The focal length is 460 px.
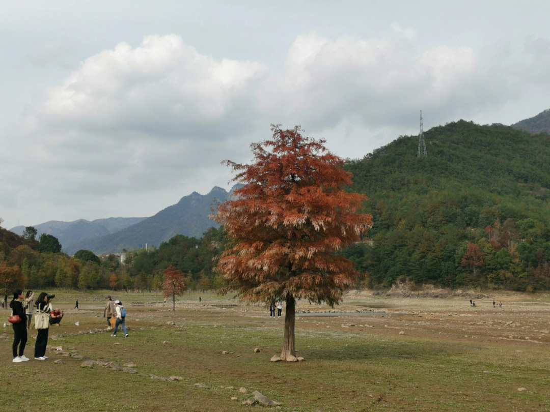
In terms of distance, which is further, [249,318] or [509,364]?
[249,318]

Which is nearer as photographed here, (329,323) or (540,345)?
(540,345)

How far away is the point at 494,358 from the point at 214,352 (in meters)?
12.0

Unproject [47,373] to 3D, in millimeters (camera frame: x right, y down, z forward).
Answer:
(-6411, 4706, 12867)

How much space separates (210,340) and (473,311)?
54.5m

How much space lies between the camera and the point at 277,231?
18.7 metres

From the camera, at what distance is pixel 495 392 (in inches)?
502

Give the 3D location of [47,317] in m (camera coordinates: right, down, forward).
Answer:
(-7.55, 3.69, 15.15)

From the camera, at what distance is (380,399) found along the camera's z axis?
11.8 meters

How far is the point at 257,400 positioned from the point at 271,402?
0.32 metres

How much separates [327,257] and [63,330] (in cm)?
1815

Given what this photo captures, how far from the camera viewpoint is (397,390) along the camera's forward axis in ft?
42.0

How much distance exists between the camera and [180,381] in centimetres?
1306

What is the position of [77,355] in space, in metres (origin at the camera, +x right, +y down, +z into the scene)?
(-7.25, 5.50, 16.77)

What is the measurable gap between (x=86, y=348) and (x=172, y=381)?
28.9 ft

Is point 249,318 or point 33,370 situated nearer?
point 33,370

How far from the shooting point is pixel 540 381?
14.4 metres

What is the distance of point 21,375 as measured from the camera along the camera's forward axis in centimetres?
1245

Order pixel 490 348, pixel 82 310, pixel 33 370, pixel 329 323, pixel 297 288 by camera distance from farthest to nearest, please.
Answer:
pixel 82 310 > pixel 329 323 > pixel 490 348 > pixel 297 288 > pixel 33 370

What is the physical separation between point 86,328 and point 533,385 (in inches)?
997

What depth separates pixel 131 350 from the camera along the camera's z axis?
64.8 ft

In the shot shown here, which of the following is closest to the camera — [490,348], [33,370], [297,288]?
[33,370]

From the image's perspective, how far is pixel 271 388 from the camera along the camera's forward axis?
1289cm
